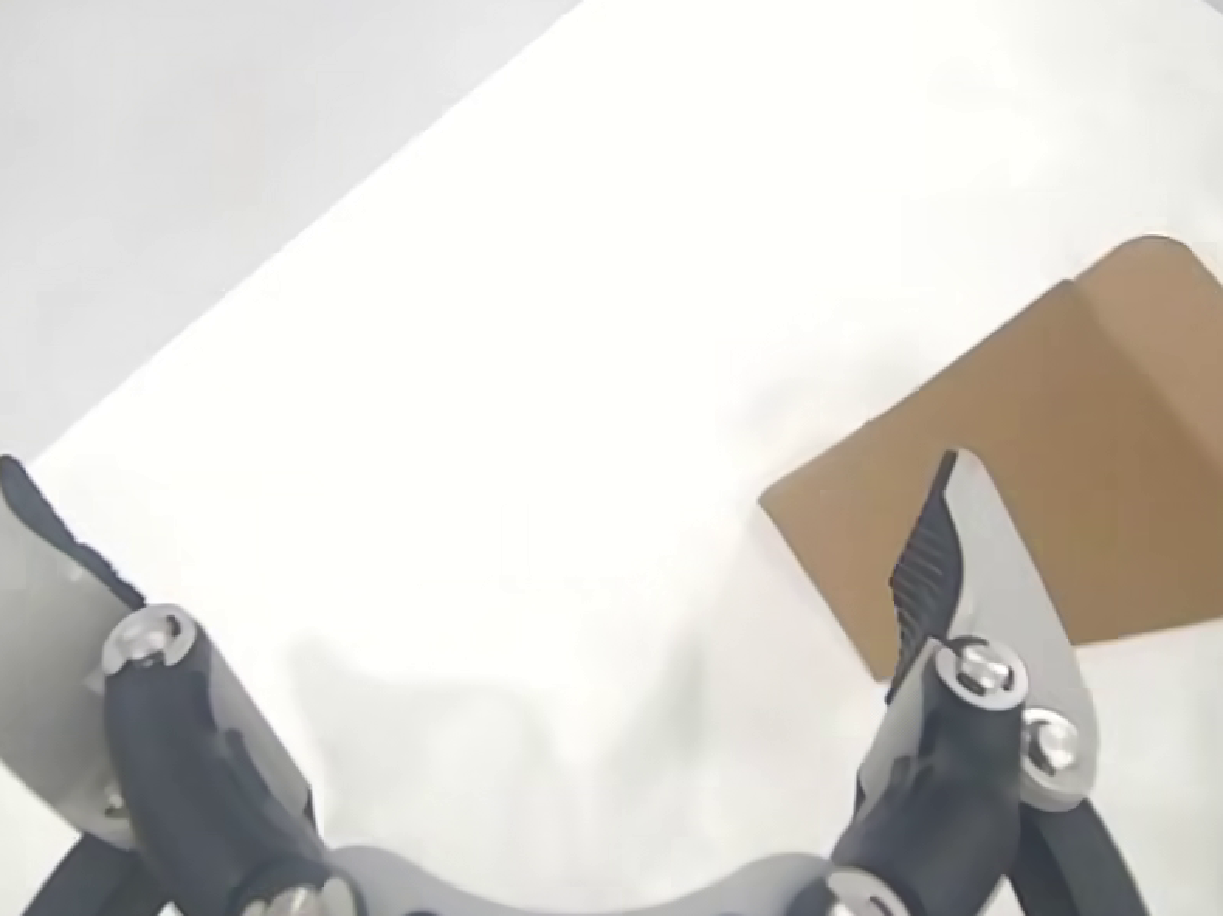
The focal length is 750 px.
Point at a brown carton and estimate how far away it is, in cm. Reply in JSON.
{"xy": [1169, 492], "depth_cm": 15.0}
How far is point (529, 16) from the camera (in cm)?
127.1
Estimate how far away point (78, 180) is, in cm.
101.1
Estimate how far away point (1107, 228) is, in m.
0.408
